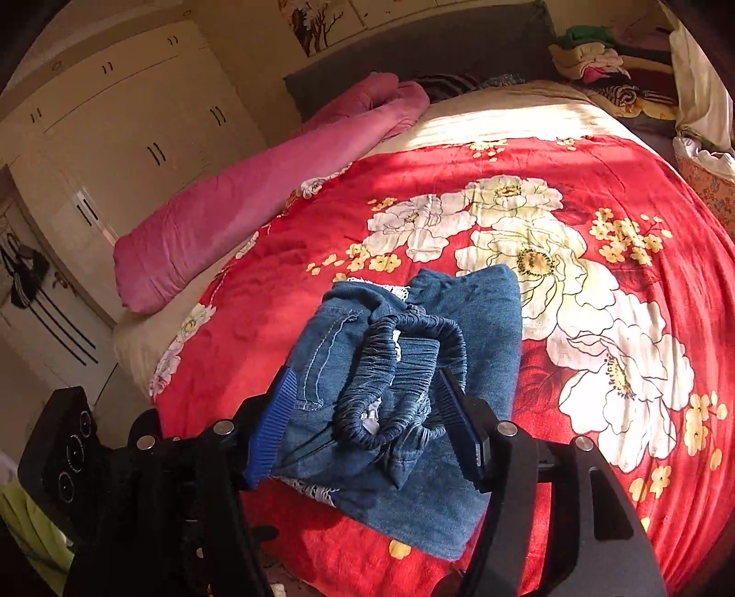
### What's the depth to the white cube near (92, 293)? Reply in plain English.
I don't see a white cube.

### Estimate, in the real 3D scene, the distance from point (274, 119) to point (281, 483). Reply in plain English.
The estimated distance from point (281, 483) to point (274, 119) is 307.5 centimetres.

